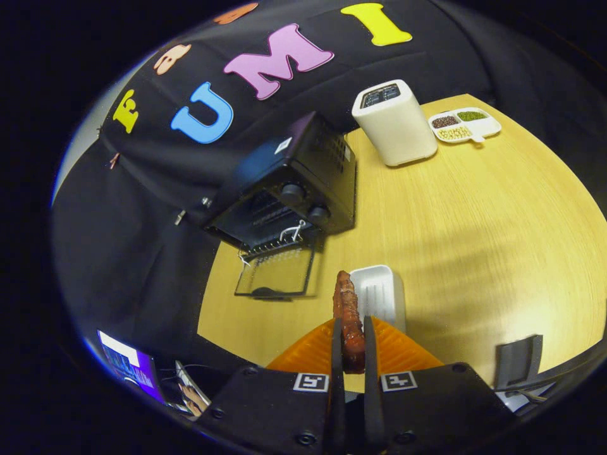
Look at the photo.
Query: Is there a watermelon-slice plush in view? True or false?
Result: false
Query: If you stretched a string from the bench at column 496, row 227 straight to pixel column 388, row 234, how long would it be? Report lengths in centimetres. Roughly is fine. (Use "None" if it's out of view.)
Result: 18
